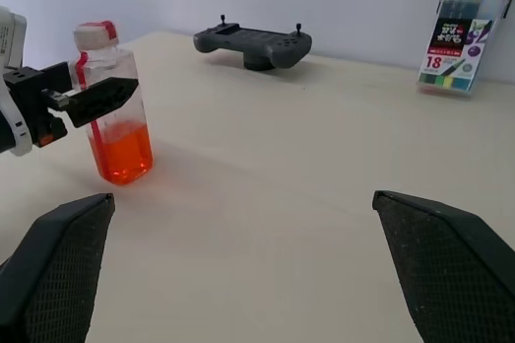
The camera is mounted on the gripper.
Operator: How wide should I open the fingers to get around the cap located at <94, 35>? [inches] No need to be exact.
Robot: 1in
